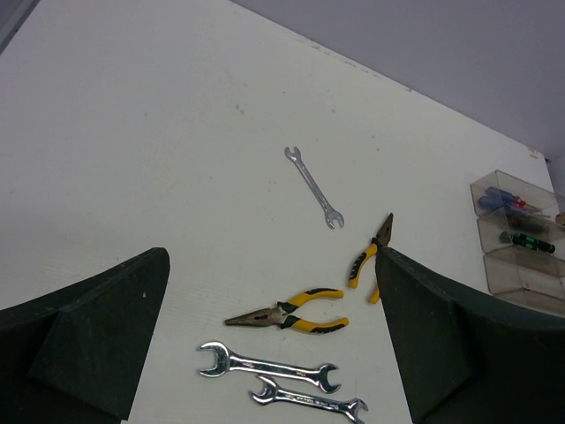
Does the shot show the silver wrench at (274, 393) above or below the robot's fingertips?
below
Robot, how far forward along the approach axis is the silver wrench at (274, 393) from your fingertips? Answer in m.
0.011
